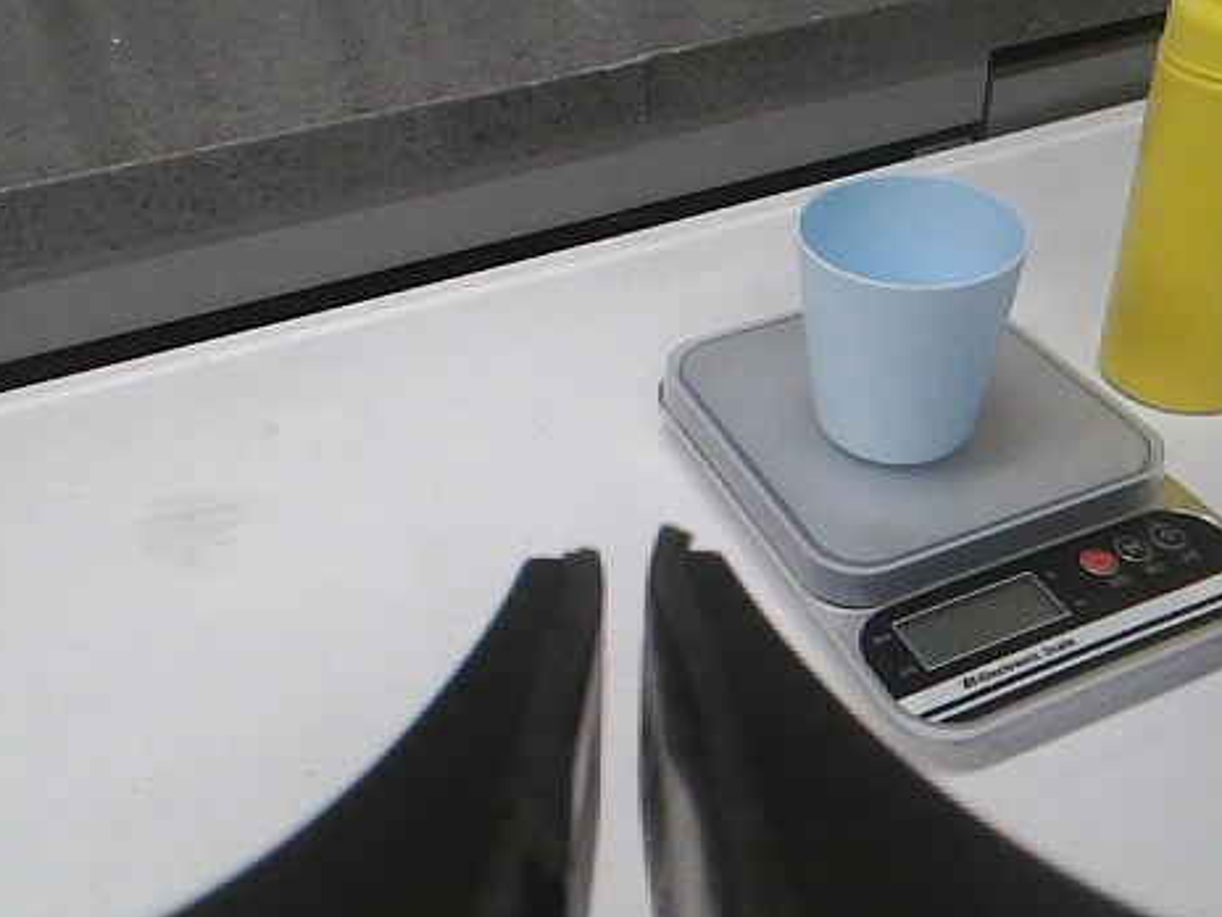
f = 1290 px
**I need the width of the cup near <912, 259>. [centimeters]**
6.4 centimeters.

